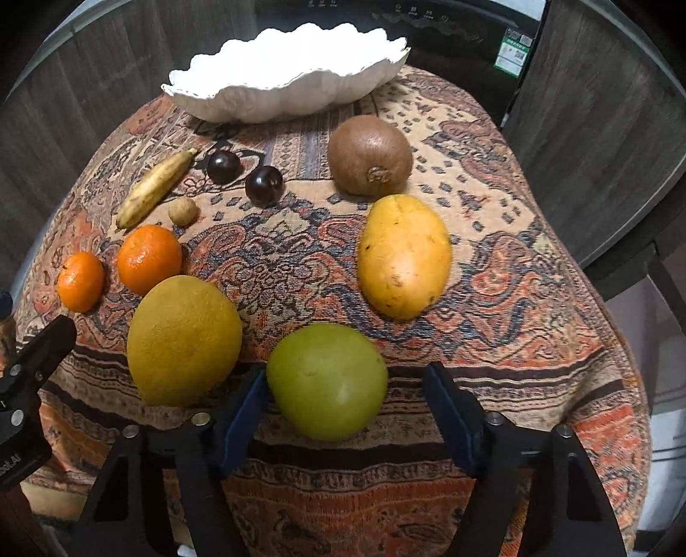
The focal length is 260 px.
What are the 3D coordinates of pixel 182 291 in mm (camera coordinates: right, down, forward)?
(-67, -1, 93)

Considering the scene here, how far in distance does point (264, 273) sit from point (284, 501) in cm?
12.6

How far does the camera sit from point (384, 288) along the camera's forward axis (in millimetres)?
118

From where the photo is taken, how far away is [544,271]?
0.152 meters

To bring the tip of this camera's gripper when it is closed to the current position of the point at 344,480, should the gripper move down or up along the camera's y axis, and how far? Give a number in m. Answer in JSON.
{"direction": "down", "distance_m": 0.050}

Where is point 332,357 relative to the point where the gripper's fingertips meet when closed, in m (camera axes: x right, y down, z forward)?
(-0.006, -0.015, -0.038)

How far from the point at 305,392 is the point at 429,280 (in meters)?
0.072

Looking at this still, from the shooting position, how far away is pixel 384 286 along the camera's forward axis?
118 mm

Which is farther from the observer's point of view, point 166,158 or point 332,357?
point 166,158

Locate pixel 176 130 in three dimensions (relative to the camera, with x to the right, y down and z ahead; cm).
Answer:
(-21.0, -20.3, 22.9)

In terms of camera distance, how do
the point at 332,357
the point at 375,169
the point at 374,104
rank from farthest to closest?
the point at 374,104 → the point at 375,169 → the point at 332,357

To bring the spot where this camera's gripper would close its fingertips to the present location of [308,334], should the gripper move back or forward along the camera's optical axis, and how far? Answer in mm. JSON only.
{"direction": "back", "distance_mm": 31}

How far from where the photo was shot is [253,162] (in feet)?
0.639

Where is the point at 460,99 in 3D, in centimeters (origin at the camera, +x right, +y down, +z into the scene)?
(15.1, -25.9, 25.3)

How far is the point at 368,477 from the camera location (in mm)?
103

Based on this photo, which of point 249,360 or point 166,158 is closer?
point 249,360

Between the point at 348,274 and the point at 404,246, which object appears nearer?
the point at 404,246

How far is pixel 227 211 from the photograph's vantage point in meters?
0.172

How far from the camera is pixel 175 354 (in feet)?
0.276

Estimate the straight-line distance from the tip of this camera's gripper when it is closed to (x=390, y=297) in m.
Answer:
0.042

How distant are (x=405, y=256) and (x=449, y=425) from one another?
0.075 m

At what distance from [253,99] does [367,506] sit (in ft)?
0.908

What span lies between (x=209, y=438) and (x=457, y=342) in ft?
0.410

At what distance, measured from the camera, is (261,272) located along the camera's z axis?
5.94 inches

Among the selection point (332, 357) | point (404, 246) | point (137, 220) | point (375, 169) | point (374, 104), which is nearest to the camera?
point (332, 357)

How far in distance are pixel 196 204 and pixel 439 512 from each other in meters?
0.260

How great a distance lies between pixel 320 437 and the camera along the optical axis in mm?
89
